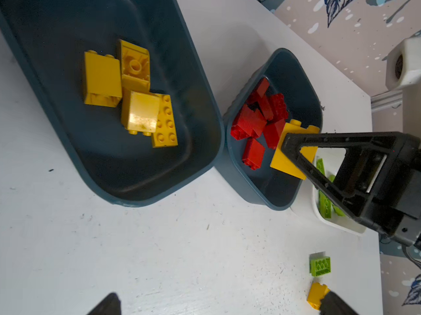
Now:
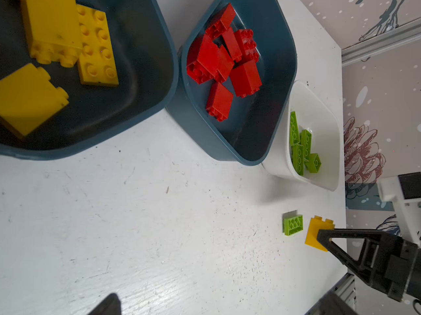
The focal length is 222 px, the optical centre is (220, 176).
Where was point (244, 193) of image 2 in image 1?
[273, 233]
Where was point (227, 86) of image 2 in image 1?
[260, 141]
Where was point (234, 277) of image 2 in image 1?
[261, 311]
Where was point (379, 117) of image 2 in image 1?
hidden
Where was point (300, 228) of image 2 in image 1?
[328, 270]
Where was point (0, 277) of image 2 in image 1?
[91, 286]
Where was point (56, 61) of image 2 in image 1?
[140, 131]
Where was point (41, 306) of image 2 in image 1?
hidden
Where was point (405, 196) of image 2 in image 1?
moved
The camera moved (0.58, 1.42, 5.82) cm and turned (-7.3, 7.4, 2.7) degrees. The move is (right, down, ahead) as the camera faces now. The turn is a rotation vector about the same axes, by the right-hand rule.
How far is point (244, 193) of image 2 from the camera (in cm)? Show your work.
Match in image 1: (273, 233)
Lens distortion: small
Corrected for the turn = (273, 233) rotated by (7.3, -7.4, -2.7) degrees = (244, 201)
Shift in y = 201 - 193 = 8 px, too small to triangulate
Depth by eye ≈ 37.1 cm
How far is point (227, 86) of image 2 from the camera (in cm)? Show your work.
Match in image 1: (260, 141)
Lens distortion: small, but non-square pixels can throw off triangulation
Depth by eye ≈ 34.4 cm
